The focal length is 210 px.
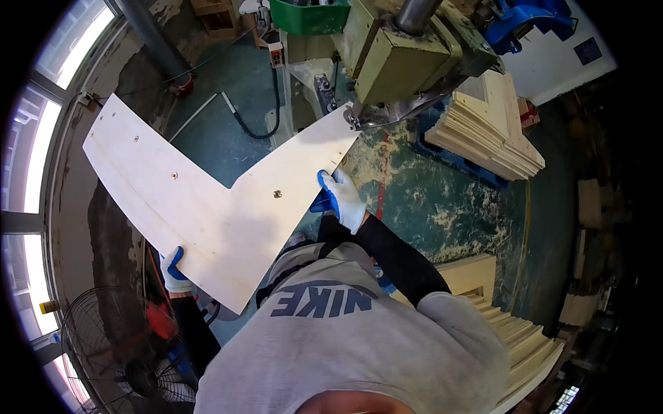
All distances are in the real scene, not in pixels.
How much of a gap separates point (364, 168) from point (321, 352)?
1.42m

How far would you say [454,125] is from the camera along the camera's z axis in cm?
109.5

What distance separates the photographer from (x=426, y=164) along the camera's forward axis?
5.132 ft

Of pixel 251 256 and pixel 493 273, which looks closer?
pixel 251 256

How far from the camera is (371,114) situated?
41.4 centimetres

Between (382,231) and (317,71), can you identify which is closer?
(382,231)

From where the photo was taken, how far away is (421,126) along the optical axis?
149.2cm

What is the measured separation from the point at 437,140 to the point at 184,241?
1580 millimetres

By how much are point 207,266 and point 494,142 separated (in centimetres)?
172.4

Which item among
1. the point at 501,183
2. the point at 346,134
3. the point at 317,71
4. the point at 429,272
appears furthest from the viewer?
the point at 501,183

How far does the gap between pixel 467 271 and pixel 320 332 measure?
1480 mm

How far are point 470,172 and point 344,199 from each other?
178.4 centimetres

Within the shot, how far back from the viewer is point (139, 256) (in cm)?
121.5

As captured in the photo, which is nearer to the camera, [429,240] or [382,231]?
[382,231]

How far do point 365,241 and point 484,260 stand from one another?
1.42 m

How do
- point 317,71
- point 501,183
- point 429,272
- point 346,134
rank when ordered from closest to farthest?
point 429,272, point 346,134, point 317,71, point 501,183

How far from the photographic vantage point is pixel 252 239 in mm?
405

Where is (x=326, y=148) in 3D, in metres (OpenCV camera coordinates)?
(-0.003, -0.132, 0.439)

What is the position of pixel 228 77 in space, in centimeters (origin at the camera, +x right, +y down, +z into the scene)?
(-83.8, -112.5, 137.8)

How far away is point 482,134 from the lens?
1070 mm

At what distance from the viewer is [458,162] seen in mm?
1518

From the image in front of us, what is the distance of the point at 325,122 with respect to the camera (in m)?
0.44

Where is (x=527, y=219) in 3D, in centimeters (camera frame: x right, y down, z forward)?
(241.7, 11.1, 168.8)
